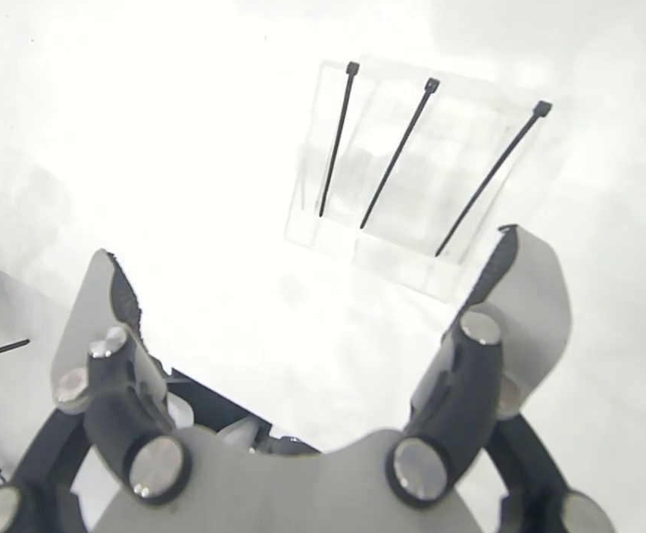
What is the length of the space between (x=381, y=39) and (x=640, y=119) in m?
0.120

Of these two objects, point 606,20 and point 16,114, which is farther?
point 16,114

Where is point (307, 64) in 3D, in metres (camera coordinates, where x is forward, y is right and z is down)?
(0.181, -0.008, -0.114)

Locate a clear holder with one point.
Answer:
[332,238]

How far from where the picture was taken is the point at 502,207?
0.187 meters

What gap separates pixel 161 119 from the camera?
0.227 meters

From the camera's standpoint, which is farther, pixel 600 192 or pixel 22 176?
pixel 22 176

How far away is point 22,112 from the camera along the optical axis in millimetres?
268

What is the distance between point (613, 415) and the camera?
0.223 meters

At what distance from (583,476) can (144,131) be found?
384 millimetres

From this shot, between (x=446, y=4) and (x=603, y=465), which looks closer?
(x=446, y=4)

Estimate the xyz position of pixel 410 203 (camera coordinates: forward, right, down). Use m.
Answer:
(0.201, 0.051, -0.038)

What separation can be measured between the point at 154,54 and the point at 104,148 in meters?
0.094

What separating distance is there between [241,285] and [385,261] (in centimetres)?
11.8

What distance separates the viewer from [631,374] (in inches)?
8.17

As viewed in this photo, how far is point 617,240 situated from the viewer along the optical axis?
0.178 m

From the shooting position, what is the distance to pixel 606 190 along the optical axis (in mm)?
169

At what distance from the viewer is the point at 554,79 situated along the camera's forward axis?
15.4 centimetres
